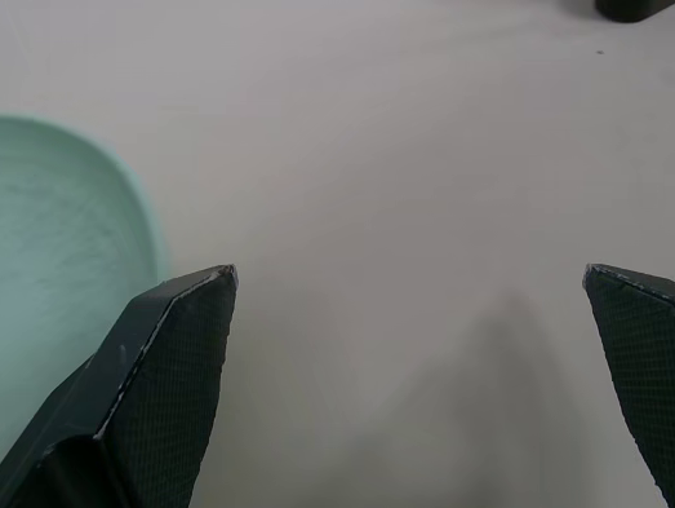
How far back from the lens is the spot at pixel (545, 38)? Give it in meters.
0.191 m
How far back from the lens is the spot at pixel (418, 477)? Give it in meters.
0.107 m
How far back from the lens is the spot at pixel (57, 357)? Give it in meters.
0.133 m
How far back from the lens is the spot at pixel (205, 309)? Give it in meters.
0.087 m
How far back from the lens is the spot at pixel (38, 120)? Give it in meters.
0.153 m
